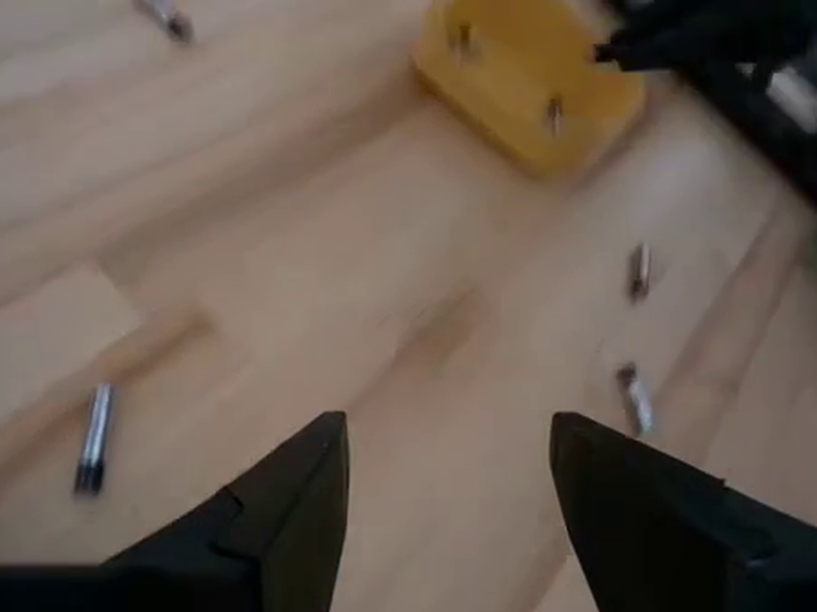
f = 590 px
Across and up/down, how far is the yellow tray near (532,73) from where the TCP is pointing (m)? Answer in a sentence. Shift 0.096 m right and 0.090 m up.
Determine if the end effector, advanced 0.23 m along its pointing direction, would still be short of the yellow tray near (532,73). True or false? True
